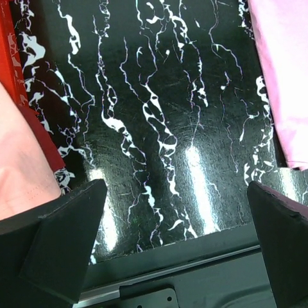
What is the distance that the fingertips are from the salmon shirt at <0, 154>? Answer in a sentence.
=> The fingertips are 17.9 cm from the salmon shirt at <0, 154>.
